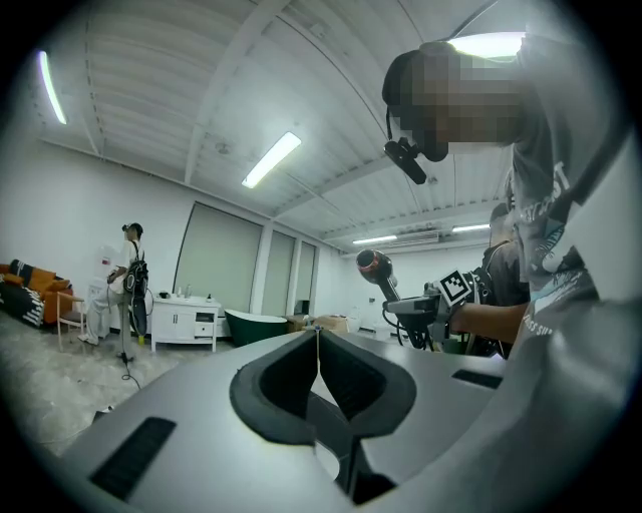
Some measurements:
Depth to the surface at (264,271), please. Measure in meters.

About 3.288m from the camera.

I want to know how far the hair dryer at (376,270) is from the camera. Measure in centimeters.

Maybe 38.5cm.

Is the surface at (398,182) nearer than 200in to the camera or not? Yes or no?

Yes.

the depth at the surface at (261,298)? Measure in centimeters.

About 318.0cm.

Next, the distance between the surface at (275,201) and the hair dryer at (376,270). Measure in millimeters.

About 3013mm apart.

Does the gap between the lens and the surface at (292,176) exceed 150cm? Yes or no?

Yes.

